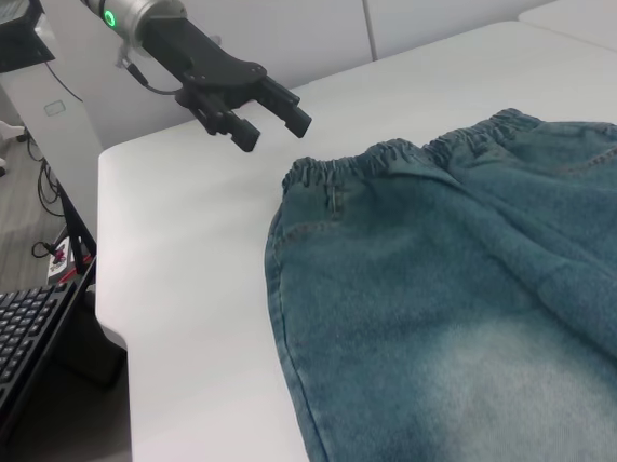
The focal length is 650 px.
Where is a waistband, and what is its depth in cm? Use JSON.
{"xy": [501, 127], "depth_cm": 61.2}
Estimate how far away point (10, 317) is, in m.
0.995
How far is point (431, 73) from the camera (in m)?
0.789
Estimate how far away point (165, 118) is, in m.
0.901
